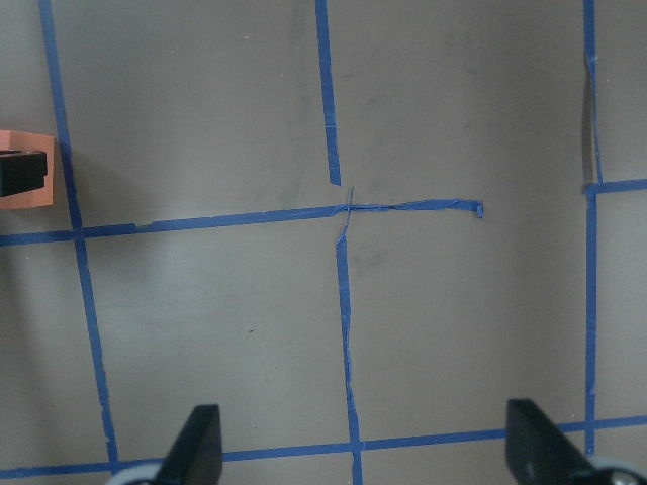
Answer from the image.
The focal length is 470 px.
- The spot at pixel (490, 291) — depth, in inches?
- 17.7 inches
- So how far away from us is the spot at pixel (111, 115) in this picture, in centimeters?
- 42.0 centimeters
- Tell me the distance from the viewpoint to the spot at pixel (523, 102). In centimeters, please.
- 42.1 centimeters
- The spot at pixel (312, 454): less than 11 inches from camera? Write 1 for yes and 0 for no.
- 0
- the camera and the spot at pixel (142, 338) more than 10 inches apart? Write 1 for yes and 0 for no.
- 1
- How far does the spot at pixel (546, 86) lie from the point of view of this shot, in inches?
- 16.5 inches
